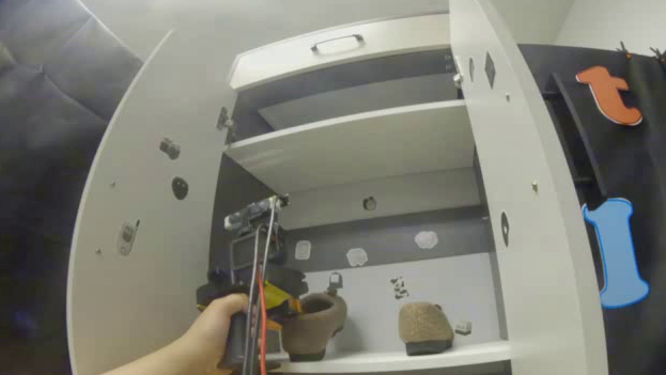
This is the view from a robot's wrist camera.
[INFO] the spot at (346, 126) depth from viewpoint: 63.2 centimeters.
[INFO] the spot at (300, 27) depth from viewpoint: 198.4 centimeters.
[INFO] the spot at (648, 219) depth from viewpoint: 60.9 centimeters.
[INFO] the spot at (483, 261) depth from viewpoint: 65.8 centimeters.
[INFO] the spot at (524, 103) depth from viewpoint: 21.5 centimeters.
